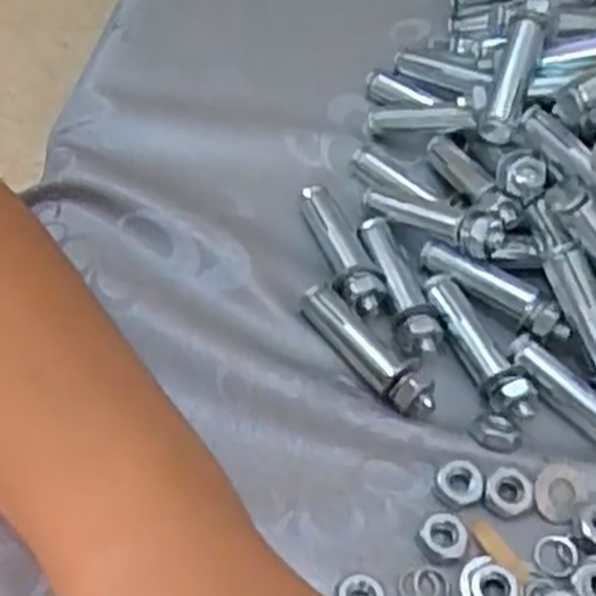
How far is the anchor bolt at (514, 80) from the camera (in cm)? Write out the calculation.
Edges: (533, 17), (490, 142)
Physical size ~ 4.6 cm
Size in pixels = sqrt((533 - 490)**2 + (142 - 17)**2) = 132 px
Focal length ~ 890 px
Distance from the camera = focal length * physical size / size in pixels = 890 * 4.6 / 132 = 31.0 cm
